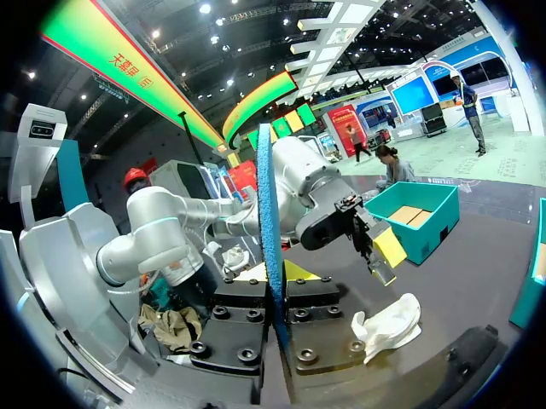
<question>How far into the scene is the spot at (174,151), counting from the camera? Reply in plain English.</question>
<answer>The camera is separated from the spot at (174,151) by 6707 mm.</answer>
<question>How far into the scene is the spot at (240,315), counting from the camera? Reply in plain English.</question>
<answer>The camera is separated from the spot at (240,315) by 68 mm.</answer>
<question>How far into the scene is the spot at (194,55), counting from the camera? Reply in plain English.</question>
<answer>The camera is separated from the spot at (194,55) by 4124 mm.</answer>
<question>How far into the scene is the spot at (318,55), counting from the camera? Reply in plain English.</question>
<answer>The camera is separated from the spot at (318,55) by 5645 mm.</answer>
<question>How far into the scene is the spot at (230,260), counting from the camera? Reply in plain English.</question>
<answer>The camera is separated from the spot at (230,260) by 2003 mm.</answer>
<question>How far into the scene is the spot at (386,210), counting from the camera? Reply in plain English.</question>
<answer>The camera is separated from the spot at (386,210) by 770 mm.</answer>
